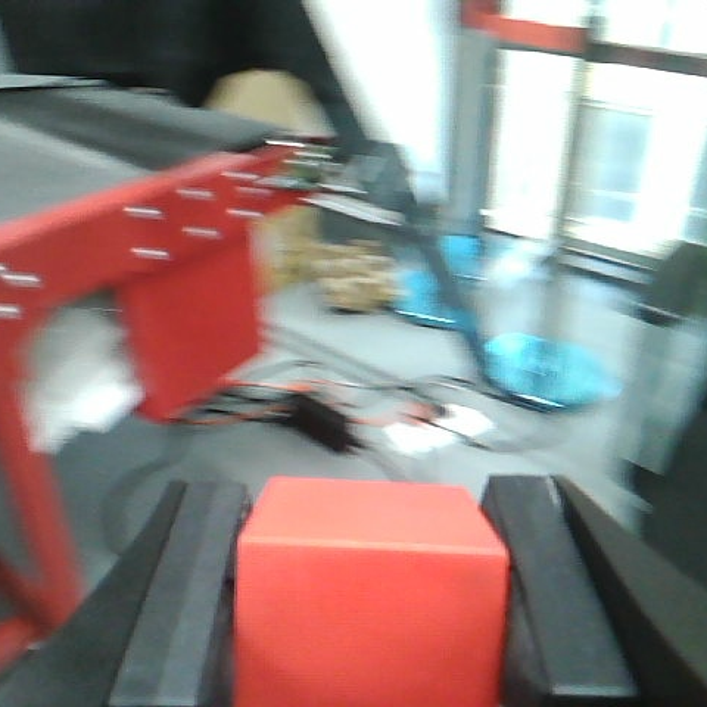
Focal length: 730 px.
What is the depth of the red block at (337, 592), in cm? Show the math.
Physical size ~ 3.4 cm
Edge pixels: (236, 591), (505, 595)
Size in the image = sqrt((505 - 236)**2 + (595 - 591)**2) = 269 px
Depth = focal length * physical size / size in the image = 730 * 3.4 / 269 = 9.2 cm
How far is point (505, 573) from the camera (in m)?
0.092
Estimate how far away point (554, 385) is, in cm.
180.5
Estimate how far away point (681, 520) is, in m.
1.502
